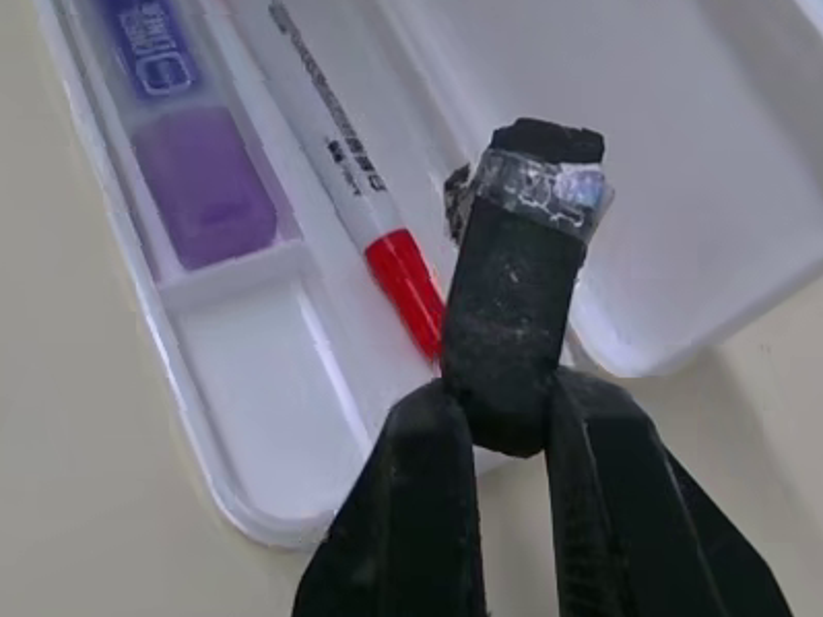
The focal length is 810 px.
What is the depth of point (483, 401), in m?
0.098
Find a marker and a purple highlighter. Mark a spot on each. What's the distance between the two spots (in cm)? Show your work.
Marker: pixel (320, 124), depth: about 23.5 cm
Purple highlighter: pixel (207, 186), depth: about 20.3 cm
Difference in the image plane: about 3.4 cm
Depth difference = 23.5 - 20.3 = 3.2 cm
Total distance = sqrt(difference in the image plane^2 + depth difference^2) = sqrt(3.4^2 + 3.2^2) = 4.7 cm
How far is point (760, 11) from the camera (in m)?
0.149
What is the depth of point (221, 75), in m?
0.223
